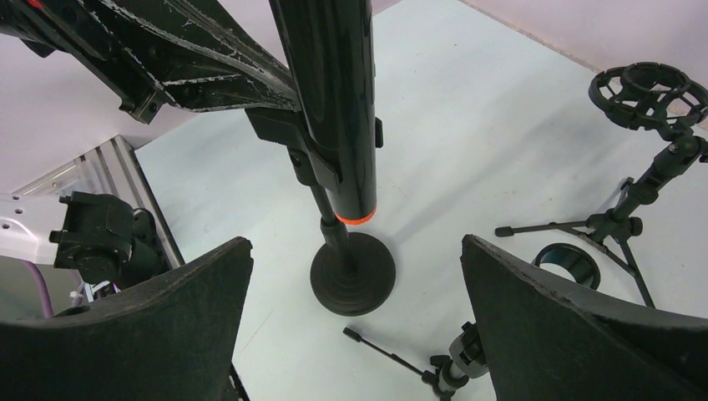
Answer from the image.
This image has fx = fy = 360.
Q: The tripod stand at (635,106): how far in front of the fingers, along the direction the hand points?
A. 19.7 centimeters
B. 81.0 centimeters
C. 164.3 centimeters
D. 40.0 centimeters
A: A.
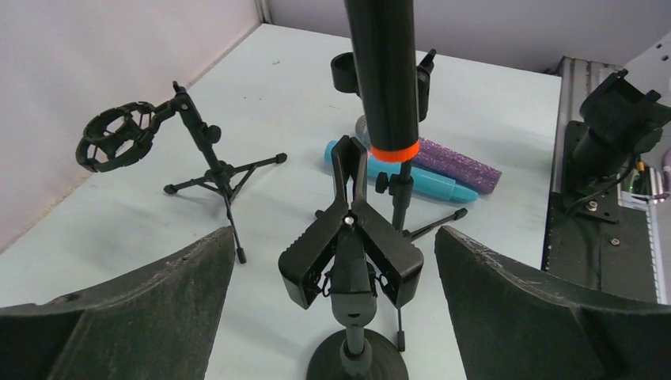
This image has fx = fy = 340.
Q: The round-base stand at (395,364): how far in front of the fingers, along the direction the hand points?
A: 1.1 centimeters
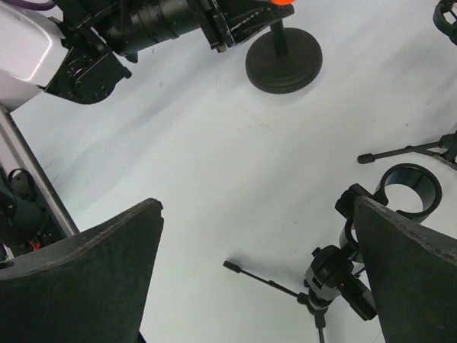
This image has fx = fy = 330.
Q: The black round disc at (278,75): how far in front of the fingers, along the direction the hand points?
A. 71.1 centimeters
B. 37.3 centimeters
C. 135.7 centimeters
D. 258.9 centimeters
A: B.
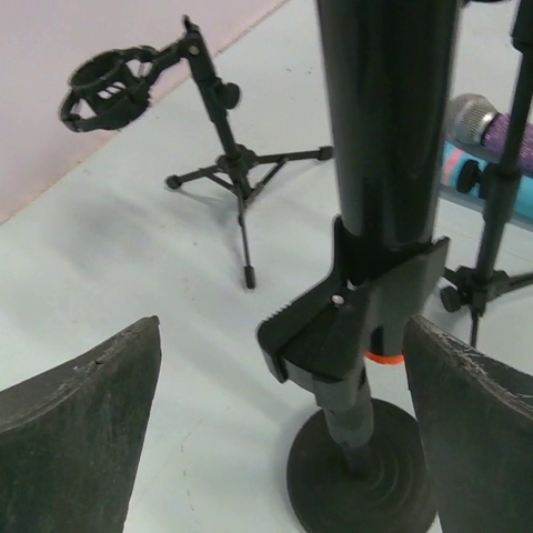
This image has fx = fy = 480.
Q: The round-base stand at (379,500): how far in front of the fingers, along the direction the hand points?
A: 0.5 centimeters
